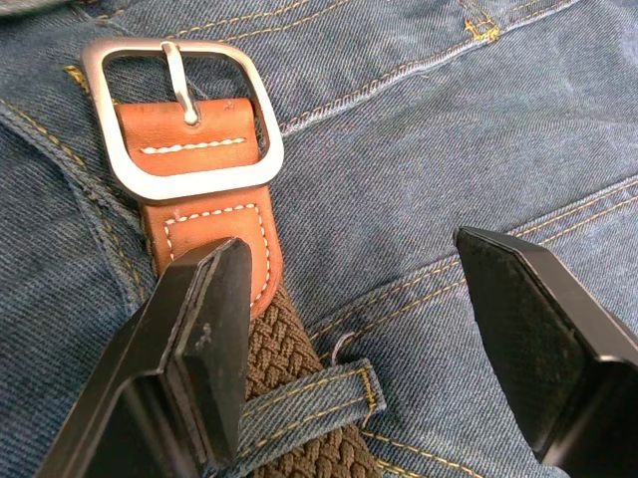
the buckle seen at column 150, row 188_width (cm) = 4.6
